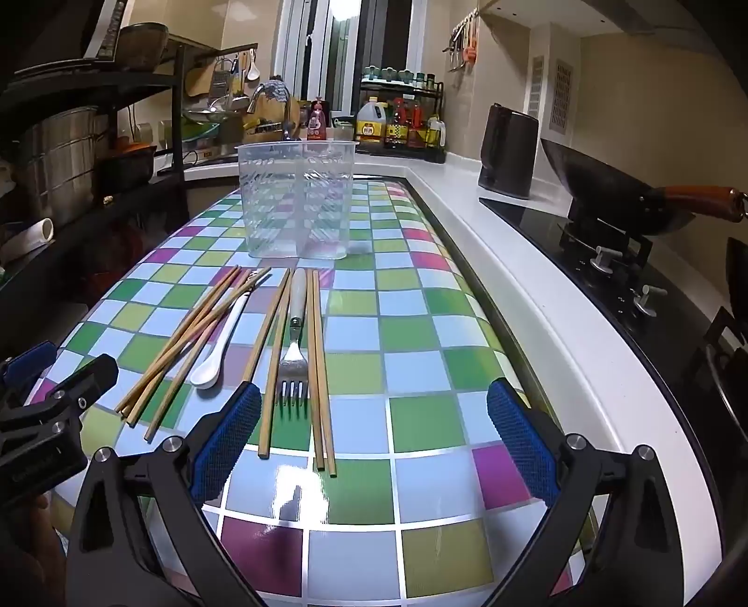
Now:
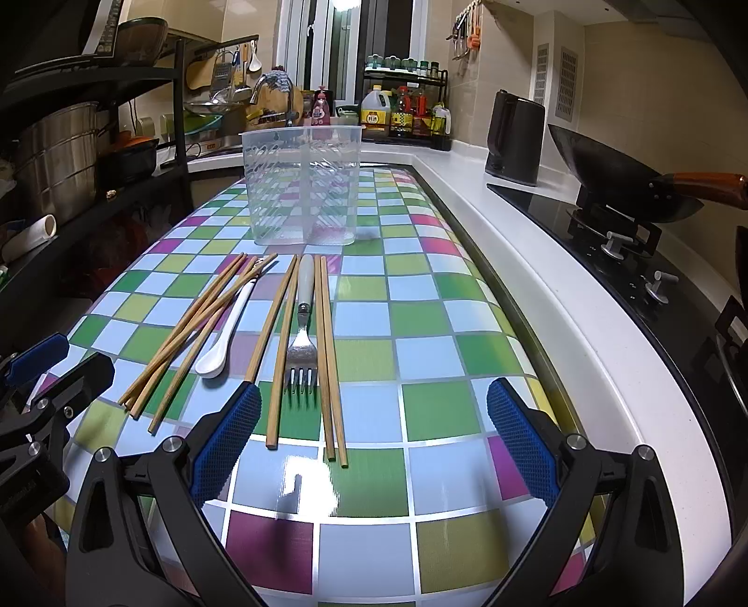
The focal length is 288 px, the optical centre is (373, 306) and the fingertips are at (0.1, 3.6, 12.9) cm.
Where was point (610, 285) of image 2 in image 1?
[598, 300]
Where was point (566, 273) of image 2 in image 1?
[555, 288]
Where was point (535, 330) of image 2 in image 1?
[522, 345]
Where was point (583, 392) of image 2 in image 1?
[566, 406]
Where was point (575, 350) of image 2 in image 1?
[559, 366]
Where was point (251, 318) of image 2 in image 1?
[244, 331]
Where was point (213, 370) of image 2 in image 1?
[208, 381]
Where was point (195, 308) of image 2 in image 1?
[190, 319]
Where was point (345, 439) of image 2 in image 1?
[334, 450]
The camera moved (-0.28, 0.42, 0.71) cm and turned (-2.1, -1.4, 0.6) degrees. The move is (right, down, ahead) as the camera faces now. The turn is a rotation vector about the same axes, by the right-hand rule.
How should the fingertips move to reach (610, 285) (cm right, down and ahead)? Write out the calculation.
Same point in image 1: (598, 300)
Lens distortion: too large to triangulate
Estimated depth ≈ 22.1 cm
Right of the camera ≈ 24.3 cm
Down from the camera ≈ -2.1 cm
From the fingertips = (right, down, depth) - fingertips = (24.3, -2.1, 22.1) - (0.1, 3.6, 12.9) = (24.2, -5.7, 9.2) cm
Between the fingers? no
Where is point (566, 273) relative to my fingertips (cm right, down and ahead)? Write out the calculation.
Same point in image 1: (555, 288)
Lens distortion: too large to triangulate
Estimated depth ≈ 24.3 cm
Right of the camera ≈ 19.6 cm
Down from the camera ≈ -3.3 cm
From the fingertips = (right, down, depth) - fingertips = (19.6, -3.3, 24.3) - (0.1, 3.6, 12.9) = (19.5, -6.9, 11.4) cm
Between the fingers? no
